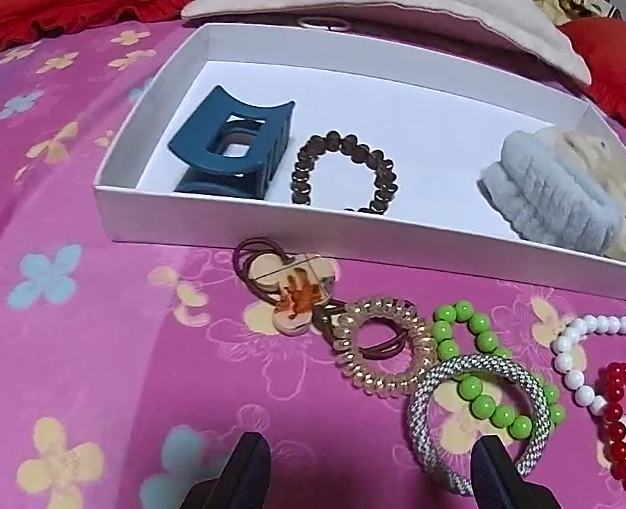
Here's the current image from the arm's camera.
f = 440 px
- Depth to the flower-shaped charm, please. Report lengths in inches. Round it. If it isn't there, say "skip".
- About 7in
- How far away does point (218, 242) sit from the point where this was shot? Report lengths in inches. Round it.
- About 8in
